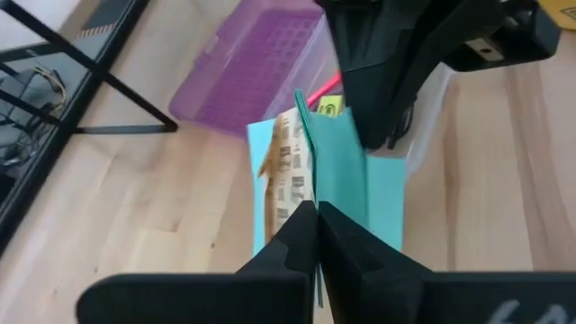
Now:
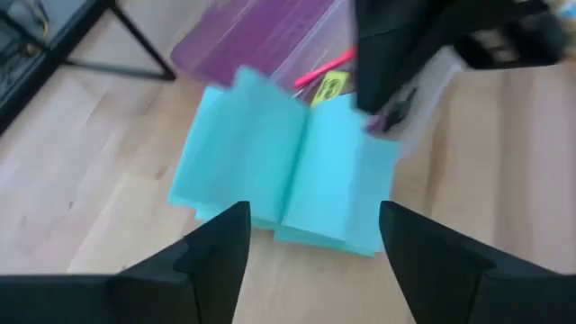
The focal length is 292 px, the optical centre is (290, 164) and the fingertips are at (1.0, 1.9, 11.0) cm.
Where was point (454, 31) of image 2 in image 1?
[443, 49]
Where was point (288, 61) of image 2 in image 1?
[279, 96]
